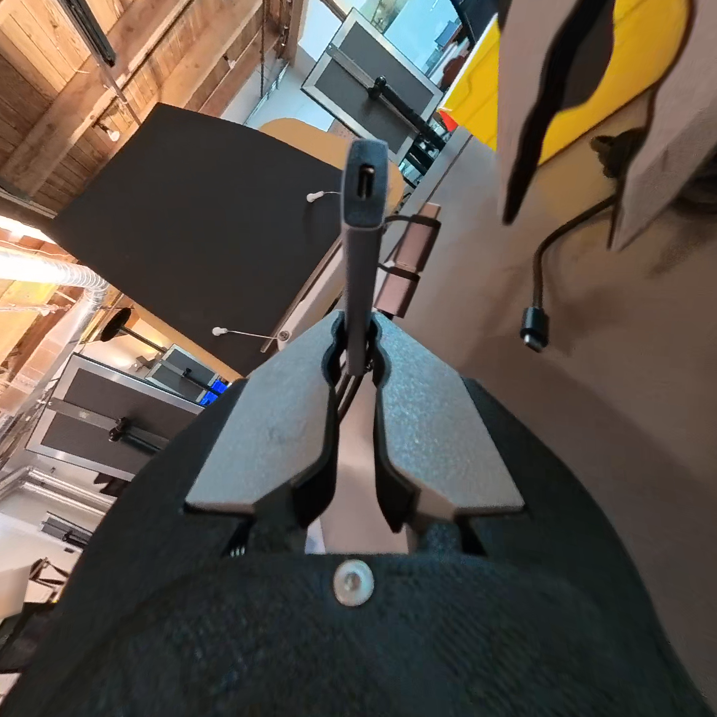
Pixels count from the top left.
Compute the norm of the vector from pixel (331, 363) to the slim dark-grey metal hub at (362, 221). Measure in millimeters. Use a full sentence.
A straight line from pixel (331, 363) to the slim dark-grey metal hub at (362, 221) would be 54 millimeters long.

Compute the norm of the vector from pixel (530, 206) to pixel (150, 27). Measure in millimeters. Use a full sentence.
A straight line from pixel (530, 206) to pixel (150, 27) would be 4904 millimeters long.

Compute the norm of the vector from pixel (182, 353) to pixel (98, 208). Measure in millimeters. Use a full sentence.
A straight line from pixel (182, 353) to pixel (98, 208) would be 1569 millimeters long.

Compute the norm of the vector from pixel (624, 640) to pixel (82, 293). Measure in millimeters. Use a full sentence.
A straight line from pixel (624, 640) to pixel (82, 293) would be 6269 millimeters long.

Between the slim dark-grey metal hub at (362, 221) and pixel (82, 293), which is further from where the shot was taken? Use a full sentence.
Of pixel (82, 293) and the slim dark-grey metal hub at (362, 221), the one farther from the camera is pixel (82, 293).

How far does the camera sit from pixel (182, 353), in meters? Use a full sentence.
The camera is separated from pixel (182, 353) by 1.934 meters.

